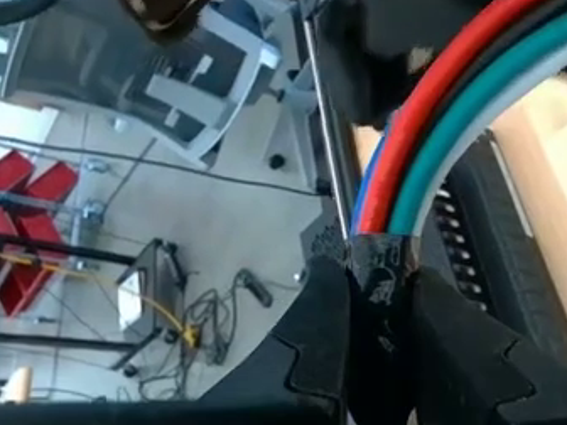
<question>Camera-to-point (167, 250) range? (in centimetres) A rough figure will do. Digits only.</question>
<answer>303</answer>
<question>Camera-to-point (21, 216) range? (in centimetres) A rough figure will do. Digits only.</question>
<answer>394</answer>
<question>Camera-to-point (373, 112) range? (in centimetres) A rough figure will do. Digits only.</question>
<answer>17</answer>
